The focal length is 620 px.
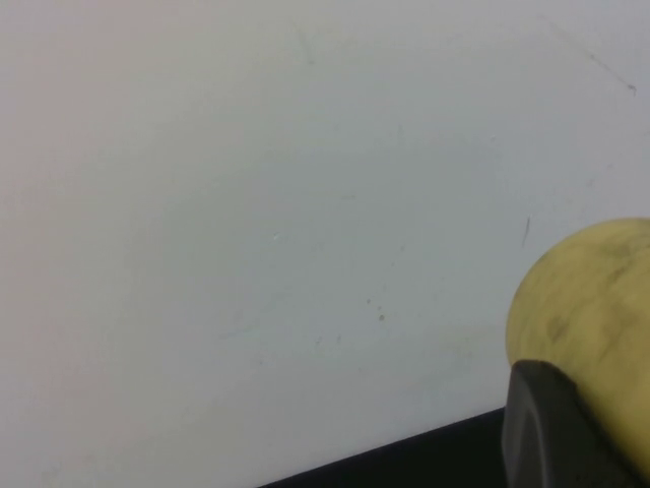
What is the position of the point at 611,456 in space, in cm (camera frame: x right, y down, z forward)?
(3.7, 2.7, 8.1)

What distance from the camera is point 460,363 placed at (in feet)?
1.98

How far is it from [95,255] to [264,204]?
0.13m

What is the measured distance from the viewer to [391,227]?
52.4cm

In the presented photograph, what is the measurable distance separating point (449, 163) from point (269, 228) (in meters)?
0.16

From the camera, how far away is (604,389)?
9.7 cm

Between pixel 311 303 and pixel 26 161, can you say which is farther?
pixel 311 303

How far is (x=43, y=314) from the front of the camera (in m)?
0.46

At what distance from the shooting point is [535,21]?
1.569 feet

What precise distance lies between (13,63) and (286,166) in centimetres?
19.2

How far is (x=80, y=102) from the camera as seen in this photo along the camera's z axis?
409mm

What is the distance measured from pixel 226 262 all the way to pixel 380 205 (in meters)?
0.13

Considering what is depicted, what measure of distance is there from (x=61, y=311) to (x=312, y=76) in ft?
0.83

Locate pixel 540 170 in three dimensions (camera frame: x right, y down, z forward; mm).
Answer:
(188, -70, 546)

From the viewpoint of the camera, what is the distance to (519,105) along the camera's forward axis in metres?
0.51

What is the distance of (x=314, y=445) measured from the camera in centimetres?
58.2

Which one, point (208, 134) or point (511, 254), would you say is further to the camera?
point (511, 254)

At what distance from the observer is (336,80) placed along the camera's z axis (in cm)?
45.6

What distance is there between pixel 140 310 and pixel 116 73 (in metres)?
0.18

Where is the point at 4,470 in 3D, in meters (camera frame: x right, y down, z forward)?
(-0.251, 0.172, 0.484)

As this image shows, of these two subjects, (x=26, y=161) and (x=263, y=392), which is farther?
(x=263, y=392)
